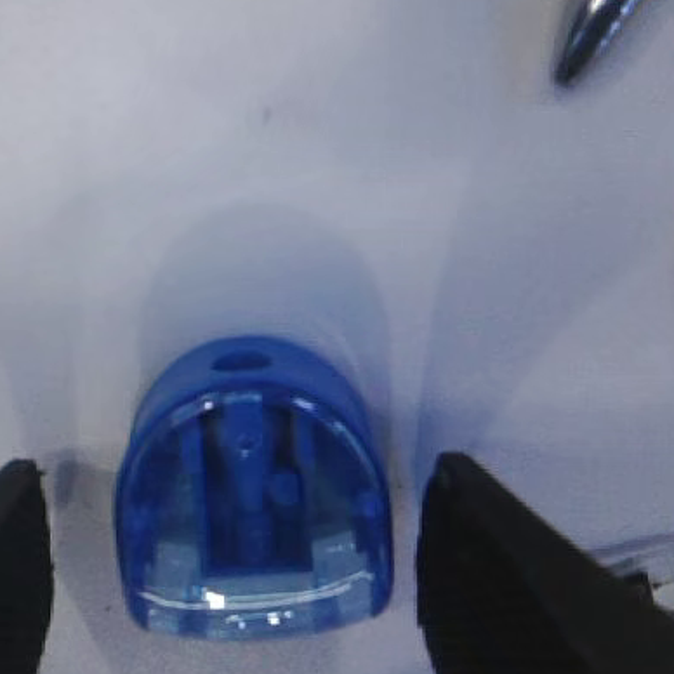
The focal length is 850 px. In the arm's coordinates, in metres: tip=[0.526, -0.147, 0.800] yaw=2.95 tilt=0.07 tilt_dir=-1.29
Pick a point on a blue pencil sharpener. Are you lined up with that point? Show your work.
Blue pencil sharpener: pixel (252, 499)
Going straight down, the gripper lands at: (229, 481)
Error right in the picture ≈ 0.003 m
Error up in the picture ≈ 0.004 m
Picture right, in the arm's axes = (cos(yaw), sin(yaw)) = (cos(2.95), sin(2.95)) = (-0.982, 0.190)
Picture up, in the arm's axes = (-sin(yaw), cos(yaw)) = (-0.190, -0.982)
Move = error right × picture right + error up × picture up = 0.003 × (-0.982, 0.190) + 0.004 × (-0.190, -0.982) = (-0.004, -0.003) m
Target = tip + move = (0.526, -0.147) + (-0.004, -0.003) = (0.522, -0.150) m
Length of the move = √((-0.004)² + (-0.003)²) = 0.005 m
Lined up (within 0.02 m)? 0.005 < 0.02, so yes
